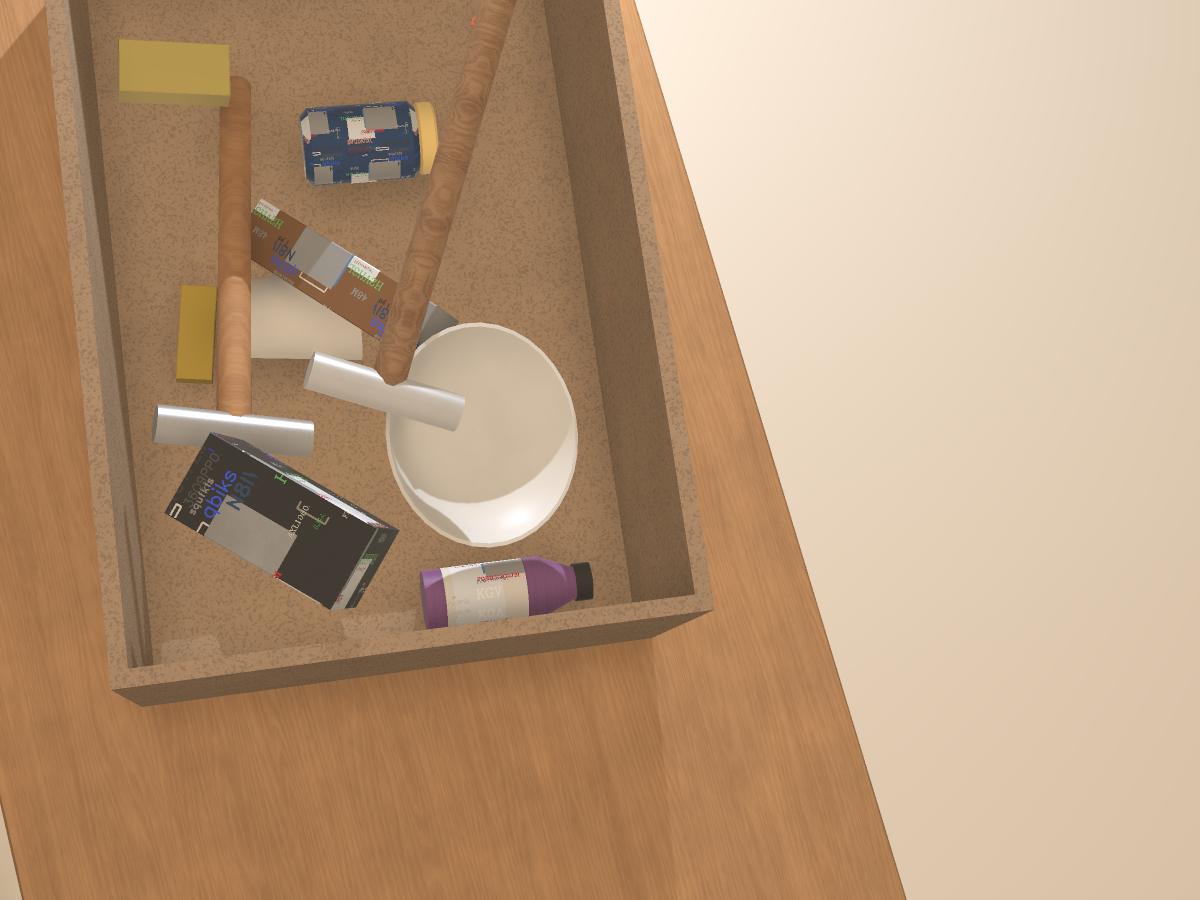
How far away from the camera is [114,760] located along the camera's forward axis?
1302 mm

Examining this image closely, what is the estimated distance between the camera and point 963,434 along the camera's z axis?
7.026 feet

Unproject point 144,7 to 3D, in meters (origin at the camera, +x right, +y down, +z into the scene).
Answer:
(-0.374, -0.363, 1.417)

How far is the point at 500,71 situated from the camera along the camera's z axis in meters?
1.458

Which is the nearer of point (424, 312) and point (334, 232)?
point (424, 312)

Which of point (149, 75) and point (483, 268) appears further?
point (483, 268)

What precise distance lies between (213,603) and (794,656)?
0.465 m

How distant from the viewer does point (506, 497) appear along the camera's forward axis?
4.293ft

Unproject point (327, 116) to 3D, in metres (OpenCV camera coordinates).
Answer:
(-0.215, -0.263, 1.363)

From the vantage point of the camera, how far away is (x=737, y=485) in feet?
4.676

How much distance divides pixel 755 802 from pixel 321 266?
54.1 cm

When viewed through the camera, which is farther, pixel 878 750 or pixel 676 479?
pixel 878 750

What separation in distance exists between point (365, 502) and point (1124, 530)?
115.1 centimetres

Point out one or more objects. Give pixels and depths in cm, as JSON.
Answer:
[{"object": "hammer", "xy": [425, 250], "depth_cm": 120.5}]

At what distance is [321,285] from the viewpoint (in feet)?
4.221

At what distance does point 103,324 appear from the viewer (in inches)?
47.72

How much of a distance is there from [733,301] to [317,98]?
0.811 m

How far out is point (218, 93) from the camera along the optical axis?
133.7cm
